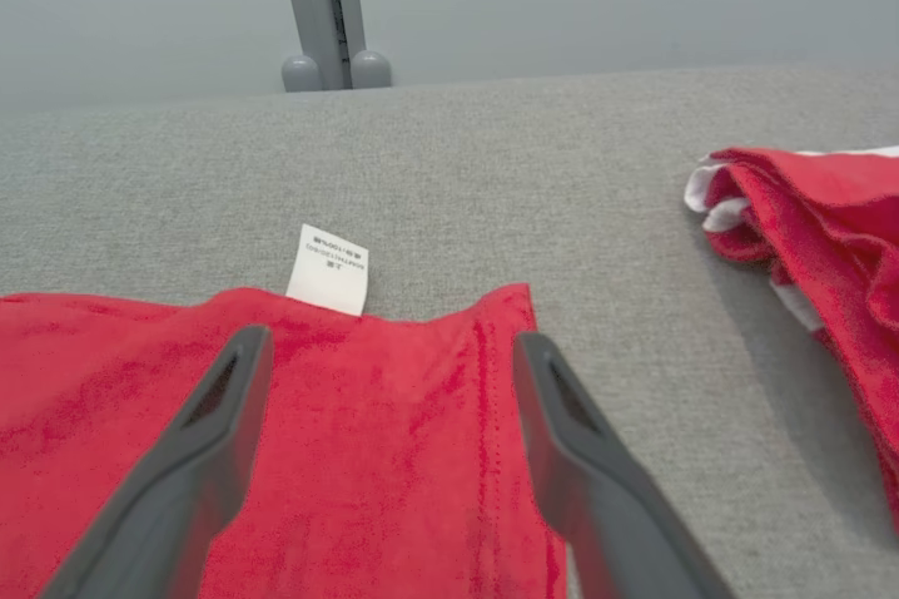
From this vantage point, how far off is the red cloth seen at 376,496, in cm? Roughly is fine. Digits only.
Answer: 16
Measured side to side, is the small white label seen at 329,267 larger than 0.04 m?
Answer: No.
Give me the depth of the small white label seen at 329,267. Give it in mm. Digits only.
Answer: 202
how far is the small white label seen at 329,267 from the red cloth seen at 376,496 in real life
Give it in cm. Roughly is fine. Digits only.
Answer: 8
